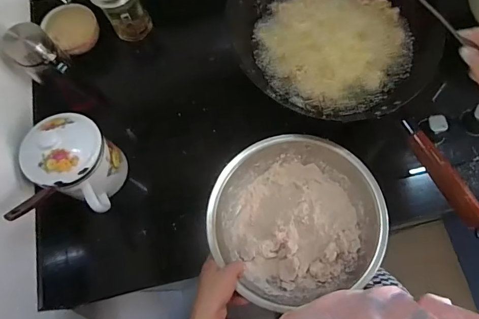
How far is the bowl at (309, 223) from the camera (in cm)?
63.9
